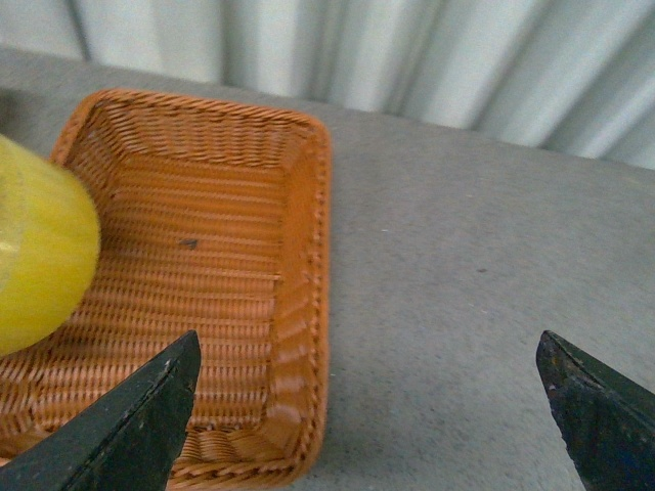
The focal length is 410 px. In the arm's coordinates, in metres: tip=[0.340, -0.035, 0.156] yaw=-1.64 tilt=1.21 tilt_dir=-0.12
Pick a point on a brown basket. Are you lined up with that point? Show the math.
Brown basket: pixel (210, 189)
Spot straight below the gripper: (290, 479)
Error right in the image ≈ -0.099 m
Error up in the image ≈ 0.264 m
Image right, in the arm's axes = (cos(yaw), sin(yaw)) = (cos(-1.64), sin(-1.64)) = (-0.069, -0.998)
Image up, in the arm's axes = (-sin(yaw), cos(yaw)) = (0.998, -0.069)
Move = error right × image right + error up × image up = -0.099 × (-0.069, -0.998) + 0.264 × (0.998, -0.069) = (0.270, 0.081) m
New position = tip + move = (0.340, -0.035) + (0.270, 0.081) = (0.610, 0.046) m
Distance to move = √(0.270² + 0.081²) = 0.282 m
Lined up (within 0.02 m)? 0.282 ≥ 0.02, so no
